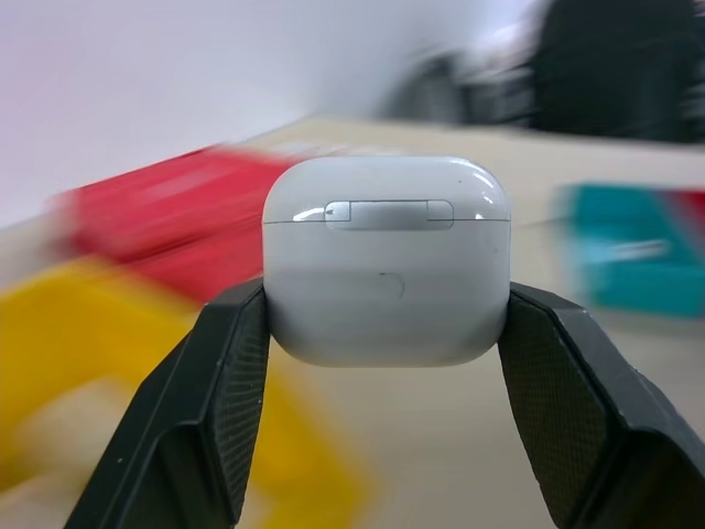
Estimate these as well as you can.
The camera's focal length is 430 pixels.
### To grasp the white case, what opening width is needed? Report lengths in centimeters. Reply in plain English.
Side to side, the width of the white case is about 5.0 cm.

